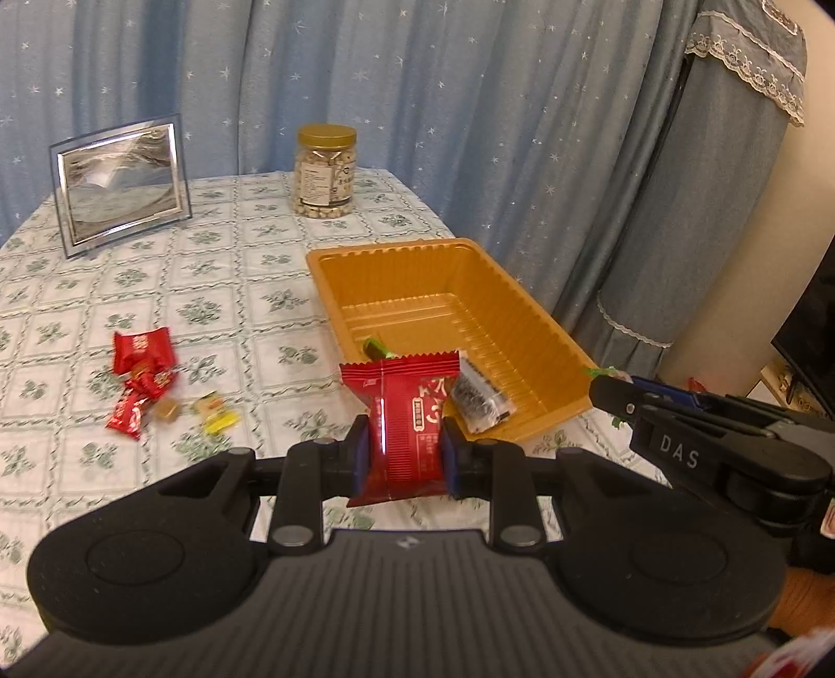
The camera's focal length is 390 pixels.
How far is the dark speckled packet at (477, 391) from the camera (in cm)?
36.2
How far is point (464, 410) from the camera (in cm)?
34.3
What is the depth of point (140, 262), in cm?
43.7
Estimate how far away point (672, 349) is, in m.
1.378
